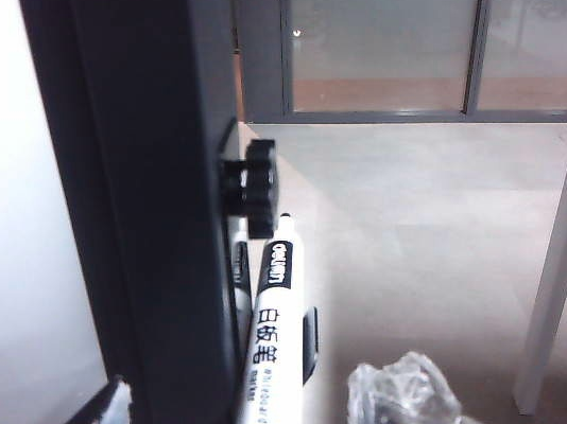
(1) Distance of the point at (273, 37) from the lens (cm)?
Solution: 241.4cm
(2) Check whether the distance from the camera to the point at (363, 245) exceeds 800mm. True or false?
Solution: true
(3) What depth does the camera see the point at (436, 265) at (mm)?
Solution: 1517mm
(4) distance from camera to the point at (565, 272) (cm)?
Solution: 91.8cm
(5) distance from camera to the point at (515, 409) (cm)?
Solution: 106.7cm
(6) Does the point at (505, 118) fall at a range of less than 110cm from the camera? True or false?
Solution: false
